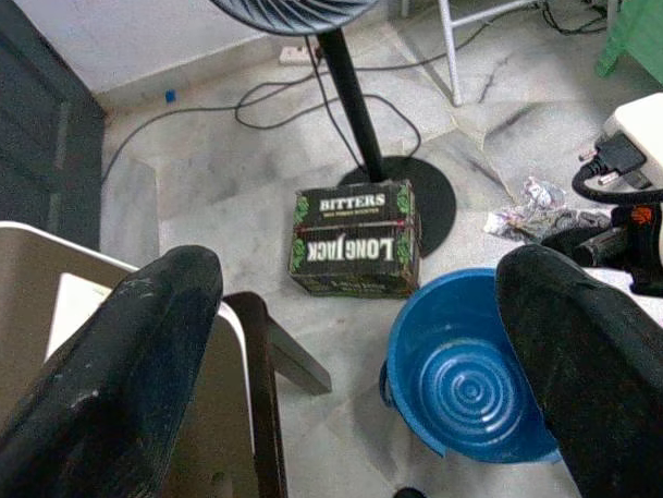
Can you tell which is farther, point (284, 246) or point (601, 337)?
point (284, 246)

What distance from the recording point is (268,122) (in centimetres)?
117.1

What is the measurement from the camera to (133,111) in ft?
4.213

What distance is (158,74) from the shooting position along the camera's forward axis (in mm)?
1245

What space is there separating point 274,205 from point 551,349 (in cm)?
99.2

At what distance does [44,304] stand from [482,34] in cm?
124.0

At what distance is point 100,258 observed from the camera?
0.264 meters

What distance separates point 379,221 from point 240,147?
0.515 m

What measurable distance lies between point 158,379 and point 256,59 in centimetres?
135.9

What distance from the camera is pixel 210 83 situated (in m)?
1.280

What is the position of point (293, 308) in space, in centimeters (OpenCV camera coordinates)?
(-8.0, 12.5, 93.1)

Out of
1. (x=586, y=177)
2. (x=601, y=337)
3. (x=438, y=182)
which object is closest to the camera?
(x=601, y=337)

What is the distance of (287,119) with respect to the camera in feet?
3.823

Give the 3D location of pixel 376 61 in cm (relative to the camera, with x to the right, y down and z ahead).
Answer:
(12.0, -50.6, 118.9)

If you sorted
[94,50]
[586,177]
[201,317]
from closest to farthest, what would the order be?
[201,317] → [586,177] → [94,50]

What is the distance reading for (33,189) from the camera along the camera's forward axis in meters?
0.924

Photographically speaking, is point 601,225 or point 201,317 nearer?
point 201,317

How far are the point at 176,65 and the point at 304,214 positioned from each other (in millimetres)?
704

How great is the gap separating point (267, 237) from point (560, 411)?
95.9 cm

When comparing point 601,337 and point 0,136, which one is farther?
point 0,136

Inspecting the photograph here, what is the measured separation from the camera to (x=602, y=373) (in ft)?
0.215

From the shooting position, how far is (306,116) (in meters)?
1.157

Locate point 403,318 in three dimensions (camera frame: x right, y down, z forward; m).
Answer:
(0.105, 0.102, 0.648)
